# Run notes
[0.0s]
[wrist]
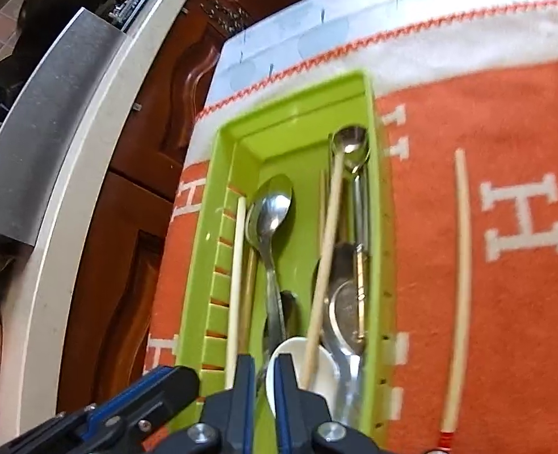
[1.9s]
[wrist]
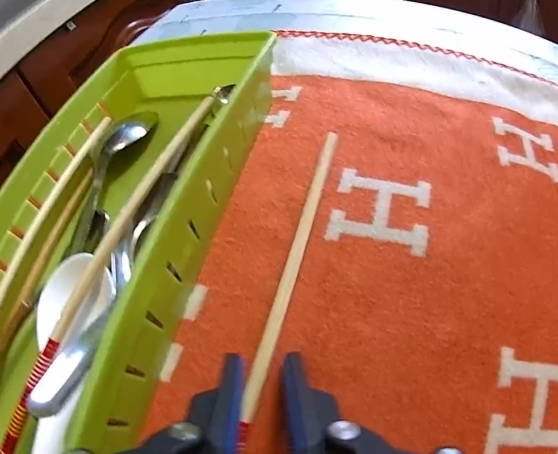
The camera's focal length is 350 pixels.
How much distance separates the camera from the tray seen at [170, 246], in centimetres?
The tray seen at [170, 246] appears at a camera distance of 11.9 centimetres.

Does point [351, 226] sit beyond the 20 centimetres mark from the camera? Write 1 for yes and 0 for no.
0

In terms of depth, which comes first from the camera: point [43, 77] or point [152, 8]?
Of point [152, 8] and point [43, 77], the one nearer the lens is point [43, 77].

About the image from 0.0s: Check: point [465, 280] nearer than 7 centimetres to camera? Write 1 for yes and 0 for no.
0

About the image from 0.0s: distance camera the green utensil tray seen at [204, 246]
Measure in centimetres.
The camera is separated from the green utensil tray seen at [204, 246] by 21.3 centimetres.

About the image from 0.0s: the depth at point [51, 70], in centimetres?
The distance between the camera and point [51, 70] comes out to 33.4 centimetres.

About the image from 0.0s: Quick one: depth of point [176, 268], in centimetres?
The scene depth at point [176, 268] is 28.7 centimetres.

